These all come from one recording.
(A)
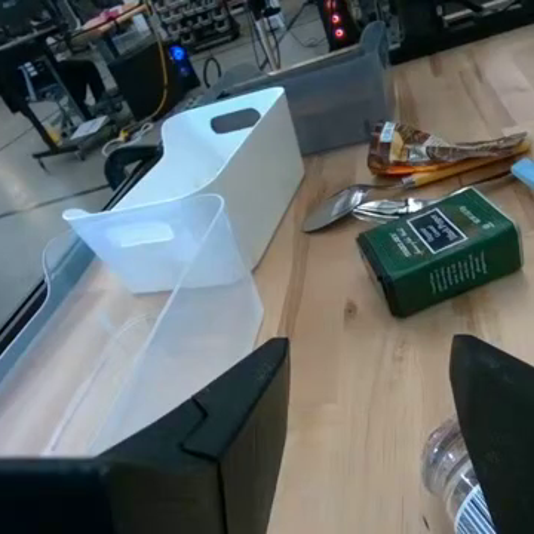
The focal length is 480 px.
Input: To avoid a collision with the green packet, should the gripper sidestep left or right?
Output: Left.
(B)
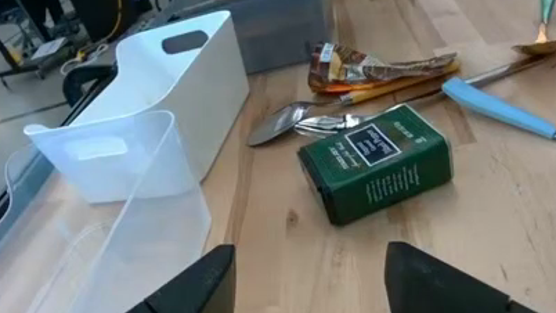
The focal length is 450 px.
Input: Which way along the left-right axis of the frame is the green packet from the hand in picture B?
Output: Right.
